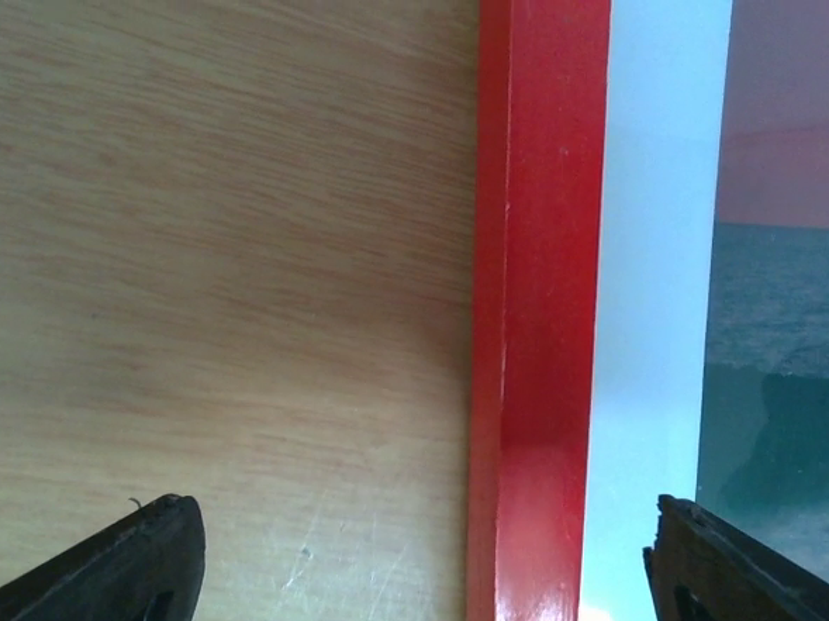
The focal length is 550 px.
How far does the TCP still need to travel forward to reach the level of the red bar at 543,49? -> approximately 4.8 centimeters
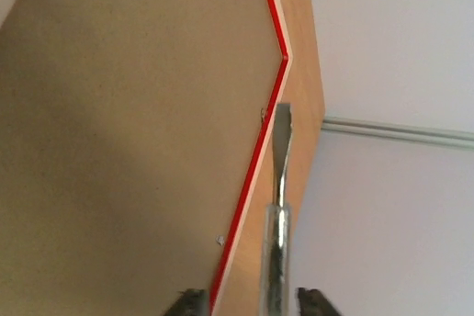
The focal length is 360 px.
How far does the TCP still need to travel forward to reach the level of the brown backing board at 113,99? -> approximately 13.5 centimeters
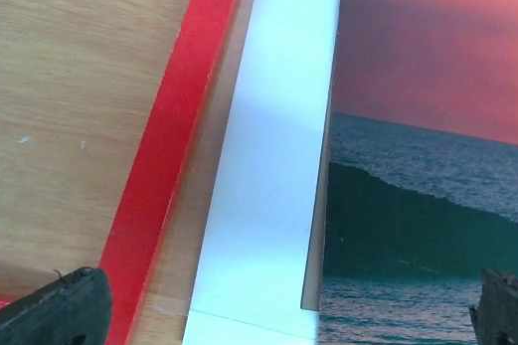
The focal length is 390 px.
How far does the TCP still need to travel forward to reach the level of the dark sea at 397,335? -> approximately 6.3 centimeters
